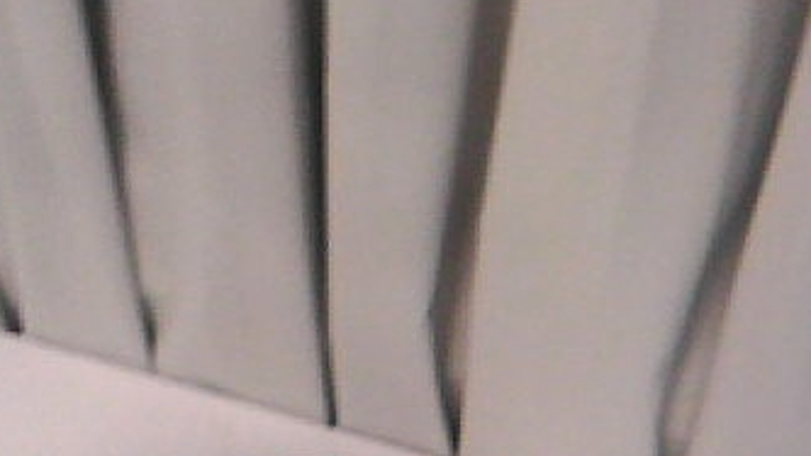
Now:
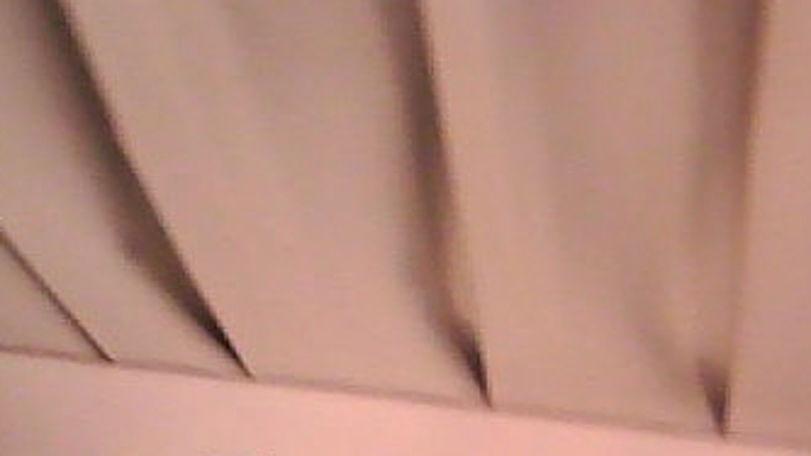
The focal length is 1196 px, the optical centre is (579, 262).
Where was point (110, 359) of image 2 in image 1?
[338, 425]
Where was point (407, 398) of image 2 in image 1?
out of view
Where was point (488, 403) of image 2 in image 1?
out of view
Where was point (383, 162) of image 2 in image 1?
[680, 271]
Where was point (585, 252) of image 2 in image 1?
out of view
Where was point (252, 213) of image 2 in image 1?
[554, 296]
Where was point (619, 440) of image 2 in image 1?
out of view
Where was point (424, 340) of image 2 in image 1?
[639, 448]
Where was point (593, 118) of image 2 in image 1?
out of view
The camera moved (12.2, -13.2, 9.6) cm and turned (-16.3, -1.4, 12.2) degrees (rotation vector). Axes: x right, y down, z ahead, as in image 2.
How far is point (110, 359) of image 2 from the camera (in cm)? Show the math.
In image 1: (338, 425)
Lens distortion: small
Corrected for the turn = (338, 425) rotated by (16.3, 1.4, -12.2) degrees = (372, 129)
Disparity in x = 372 - 110 = 262 px
Pixels from centre = 372 - 579 = -207 px
Depth = (focal length * move right - pixels from centre * move ahead) / disparity = (1196 * 12.2 - (-207) * 9.6) / 262 = (14591.2 - (-1987.2)) / 262 = 16578.4 / 262 = 63.3 cm
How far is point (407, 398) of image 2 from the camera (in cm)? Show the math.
In image 1: out of view, so can't triangulate
Estimated depth ~ 61.1 cm
